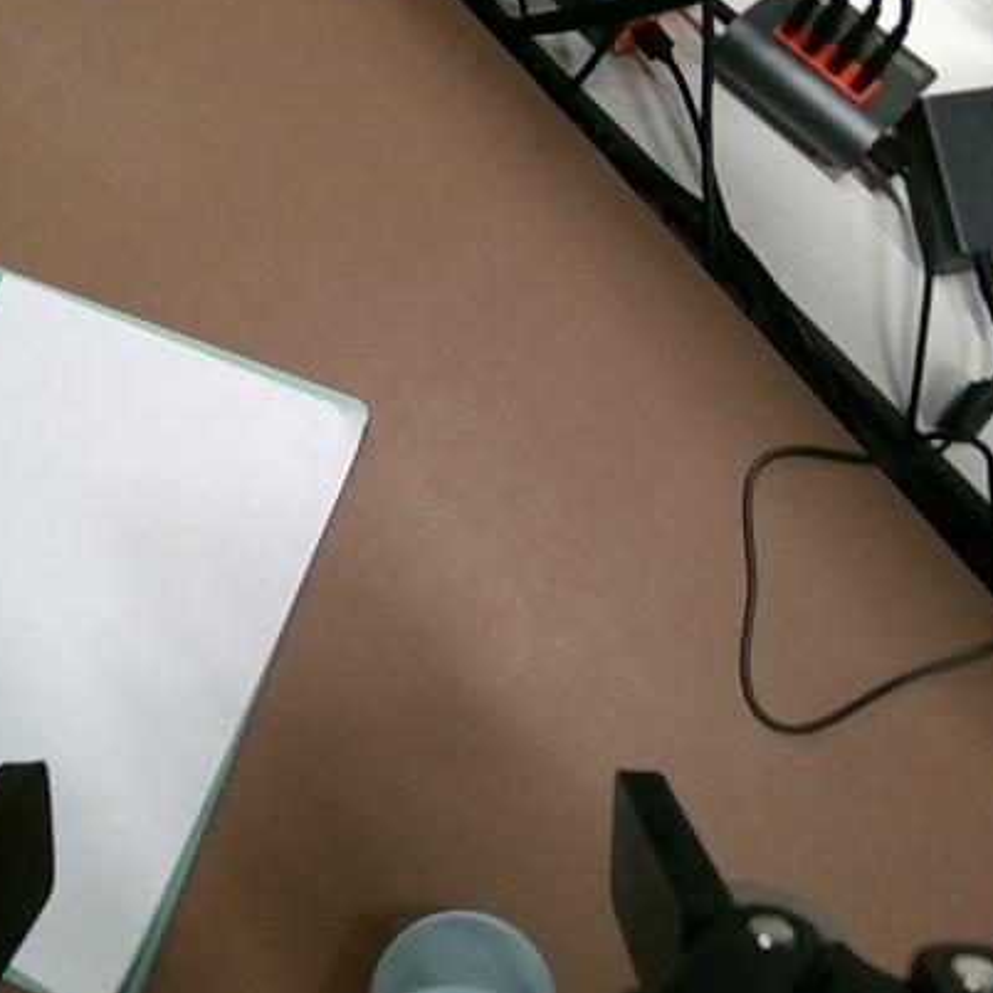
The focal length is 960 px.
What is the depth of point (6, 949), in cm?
13.3
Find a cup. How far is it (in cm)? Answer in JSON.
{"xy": [460, 972], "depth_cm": 35.4}
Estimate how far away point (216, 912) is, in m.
0.432
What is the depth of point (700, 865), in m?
0.119
